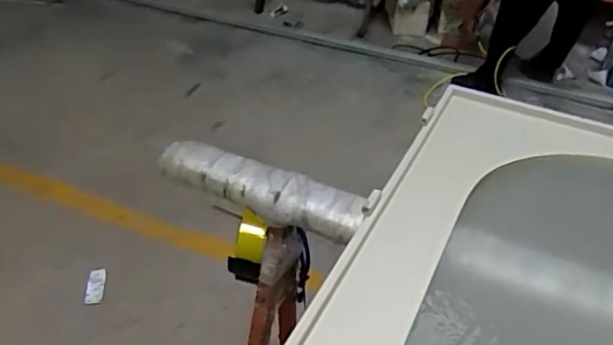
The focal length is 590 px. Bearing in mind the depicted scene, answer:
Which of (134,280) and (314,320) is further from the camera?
(134,280)

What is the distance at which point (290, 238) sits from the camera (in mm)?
1016

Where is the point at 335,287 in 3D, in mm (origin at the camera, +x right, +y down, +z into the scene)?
(37, 147, 749)

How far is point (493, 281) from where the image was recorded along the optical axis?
0.806m

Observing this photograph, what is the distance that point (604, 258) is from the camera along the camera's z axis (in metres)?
1.010

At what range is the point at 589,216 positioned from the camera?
1021 millimetres

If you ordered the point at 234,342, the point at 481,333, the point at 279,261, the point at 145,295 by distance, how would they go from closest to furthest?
the point at 481,333
the point at 279,261
the point at 234,342
the point at 145,295

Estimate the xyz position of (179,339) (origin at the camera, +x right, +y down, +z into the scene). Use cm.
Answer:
(-41.7, 54.6, 192.0)

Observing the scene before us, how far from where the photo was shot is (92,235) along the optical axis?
7.052 ft

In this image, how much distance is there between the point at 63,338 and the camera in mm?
2021

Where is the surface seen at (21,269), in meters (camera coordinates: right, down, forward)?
(-1.040, 0.355, 2.141)

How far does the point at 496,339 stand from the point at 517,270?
9.8 centimetres

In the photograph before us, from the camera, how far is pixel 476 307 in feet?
2.644

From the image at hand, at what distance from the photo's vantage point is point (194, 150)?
1.004 meters

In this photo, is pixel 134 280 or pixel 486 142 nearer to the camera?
pixel 486 142

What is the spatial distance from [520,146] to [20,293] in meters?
1.830

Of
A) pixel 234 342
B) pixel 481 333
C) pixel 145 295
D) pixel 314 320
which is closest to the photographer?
pixel 314 320

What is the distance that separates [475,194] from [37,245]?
5.740 feet

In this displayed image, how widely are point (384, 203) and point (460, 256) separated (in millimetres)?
133

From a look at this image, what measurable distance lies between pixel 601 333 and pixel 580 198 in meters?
0.329

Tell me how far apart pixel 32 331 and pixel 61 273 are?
21.6cm

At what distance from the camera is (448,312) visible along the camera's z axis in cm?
81.3

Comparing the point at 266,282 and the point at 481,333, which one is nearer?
the point at 481,333
